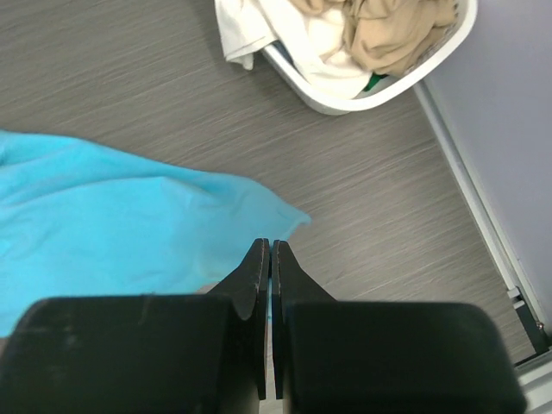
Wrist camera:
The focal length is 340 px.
Could you estimate how far the surface at column 504, row 272 is from the camera, in centimetres?
From the lens, the surface at column 504, row 272 is about 43.3 cm away.
Tell me: the surface at column 265, row 272 or the surface at column 428, row 113, which is nearer the camera?
For the surface at column 265, row 272 versus the surface at column 428, row 113, closer to the camera is the surface at column 265, row 272.
Find which of the surface at column 261, row 82 and the surface at column 203, row 377 lies farther from the camera.
Comparing the surface at column 203, row 377 and the surface at column 261, row 82, the more distant object is the surface at column 261, row 82.
Could you estimate how far the surface at column 430, row 166 is from the camera, in centimetres?
By my estimate, the surface at column 430, row 166 is 43.8 cm from the camera.
